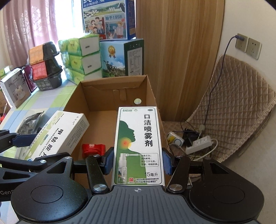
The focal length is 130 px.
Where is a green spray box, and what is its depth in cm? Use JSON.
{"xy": [138, 146], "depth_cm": 13.3}
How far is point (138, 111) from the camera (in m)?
0.166
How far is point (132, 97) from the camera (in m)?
0.426
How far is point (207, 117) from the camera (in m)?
0.692
